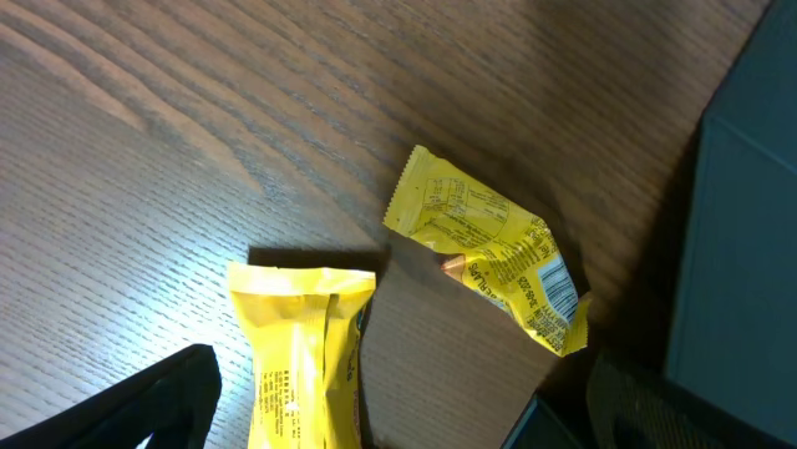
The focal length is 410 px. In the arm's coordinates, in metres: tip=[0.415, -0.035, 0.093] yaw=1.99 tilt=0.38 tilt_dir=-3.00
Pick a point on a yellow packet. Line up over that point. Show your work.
Yellow packet: pixel (450, 212)
Spot straight below the gripper: (377, 282)
Gap right in the picture ≈ 0.027 m
Gap up in the picture ≈ 0.033 m
Picture right, in the arm's axes = (cos(yaw), sin(yaw)) = (cos(1.99), sin(1.99)) = (-0.407, 0.913)
Picture up, in the arm's axes = (-sin(yaw), cos(yaw)) = (-0.913, -0.407)
Move = gap right × picture right + gap up × picture up = 0.027 × (-0.407, 0.913) + 0.033 × (-0.913, -0.407) = (-0.041, 0.011) m
Target = tip + move = (0.415, -0.035) + (-0.041, 0.011) = (0.374, -0.024) m
Length of the move = √((-0.041)² + 0.011²) = 0.042 m
Already lined up (within 0.02 m)? 0.042 ≥ 0.02, so no
